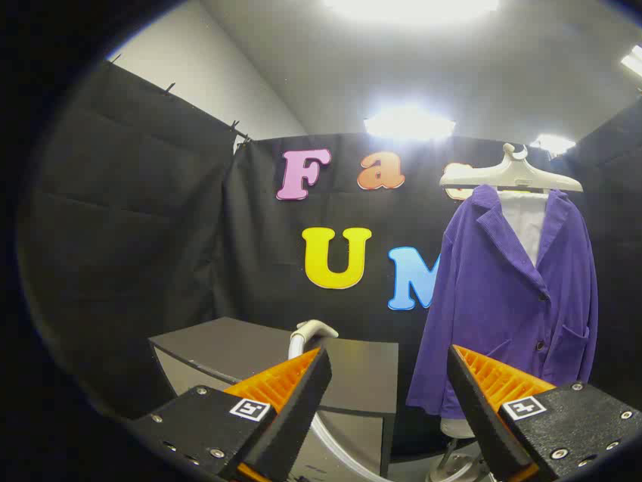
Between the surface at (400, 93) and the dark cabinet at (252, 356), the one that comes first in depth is the dark cabinet at (252, 356).
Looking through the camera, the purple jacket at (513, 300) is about 34 cm away.
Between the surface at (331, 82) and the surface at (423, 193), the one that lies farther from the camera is the surface at (331, 82).
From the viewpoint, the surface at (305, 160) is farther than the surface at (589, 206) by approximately 61 cm.
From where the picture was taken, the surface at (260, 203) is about 111 cm away.
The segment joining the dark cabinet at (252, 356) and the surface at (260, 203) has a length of 83 cm.
